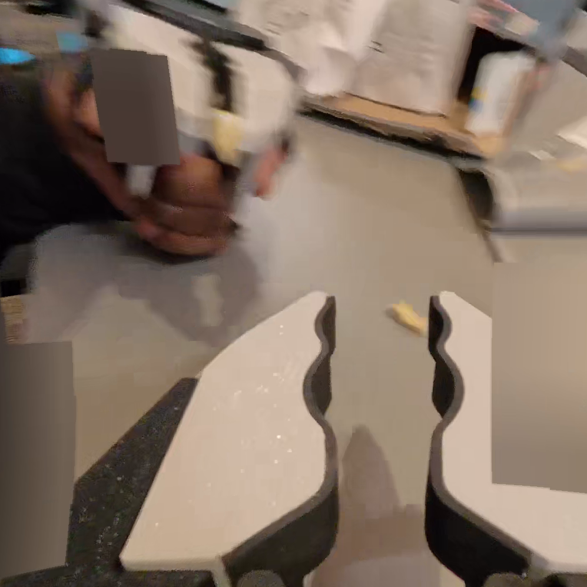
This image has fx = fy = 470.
Give me the range from the camera to the point at (x=153, y=235).
[A] 51.2cm
[B] 27.3cm
[C] 96.0cm
[B] 27.3cm
how far between the point at (x=304, y=100) and the point at (x=413, y=541)
[A] 37.6cm
[B] 66.0cm
[C] 21.4cm
[A] 37.6cm
What's the z-distance of the point at (x=413, y=541) from the camera?
[A] 17.5cm
[B] 27.5cm
[A] 17.5cm
Tell which is farther away: the point at (x=507, y=60) or the point at (x=304, y=100).
[A] the point at (x=304, y=100)
[B] the point at (x=507, y=60)
[A] the point at (x=304, y=100)
Estimate the distance from the camera to the point at (x=283, y=189).
[A] 36.2cm
[B] 262.7cm
[C] 70.1cm
[D] 135.7cm
[A] 36.2cm
Give the depth of the point at (x=369, y=359) relative to the camera.
[A] 15.3cm
[B] 24.3cm
[C] 9.6cm
[D] 6.0cm
[B] 24.3cm
Work out how far the point at (x=153, y=235) is from the point at (x=283, y=189).
[A] 12.1cm
[B] 23.9cm
[A] 12.1cm
Estimate depth: the point at (x=344, y=367).
[A] 5.2cm
[B] 24.0cm
[C] 11.2cm
[B] 24.0cm
